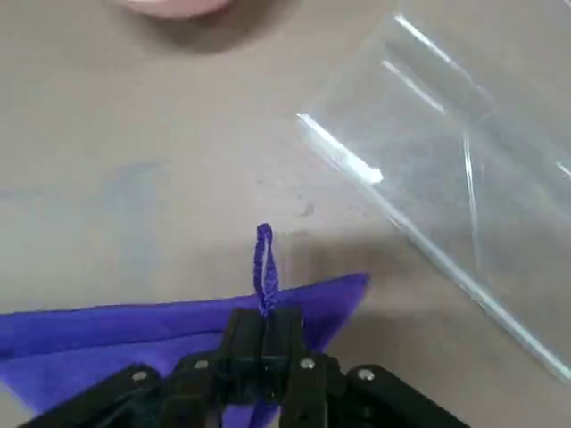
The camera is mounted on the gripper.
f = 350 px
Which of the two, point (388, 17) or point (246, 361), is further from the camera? I think point (388, 17).
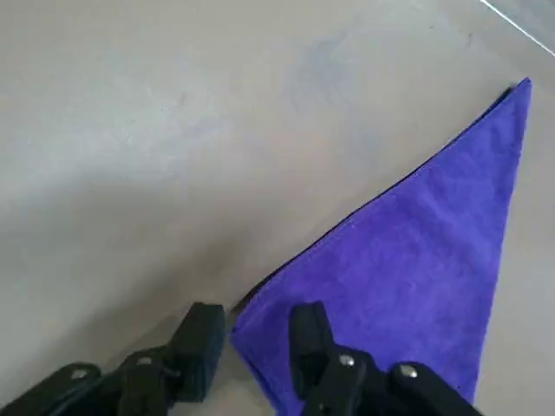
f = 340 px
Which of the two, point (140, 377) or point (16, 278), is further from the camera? I think point (16, 278).
